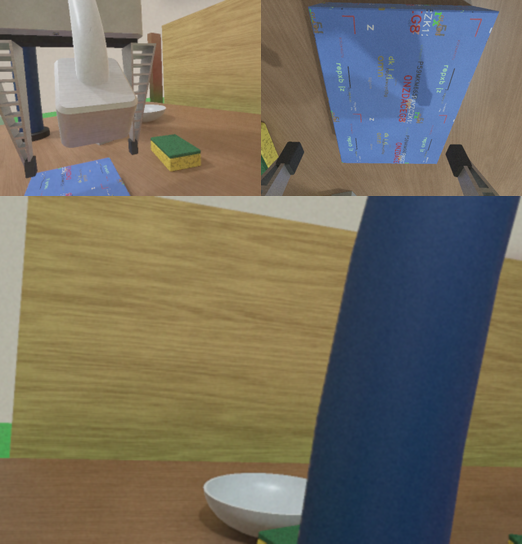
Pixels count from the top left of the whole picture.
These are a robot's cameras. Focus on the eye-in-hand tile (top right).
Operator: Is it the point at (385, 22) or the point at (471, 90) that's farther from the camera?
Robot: point at (471, 90)
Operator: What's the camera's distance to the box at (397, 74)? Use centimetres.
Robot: 11.0
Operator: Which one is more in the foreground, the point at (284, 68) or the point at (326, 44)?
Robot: point at (326, 44)
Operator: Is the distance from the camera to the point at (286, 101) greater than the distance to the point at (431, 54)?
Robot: yes
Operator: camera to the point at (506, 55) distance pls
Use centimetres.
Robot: 14.2
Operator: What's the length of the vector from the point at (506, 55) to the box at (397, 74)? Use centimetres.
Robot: 10.1
